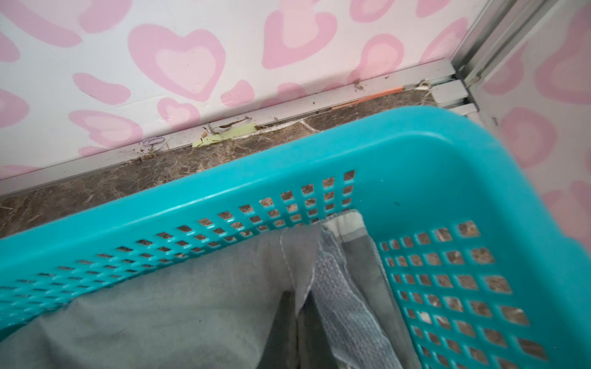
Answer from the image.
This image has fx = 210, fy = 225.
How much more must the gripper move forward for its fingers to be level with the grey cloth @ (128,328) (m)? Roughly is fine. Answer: about 0.02 m
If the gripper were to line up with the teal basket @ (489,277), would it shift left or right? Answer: right
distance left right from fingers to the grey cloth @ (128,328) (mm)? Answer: left by 114 mm
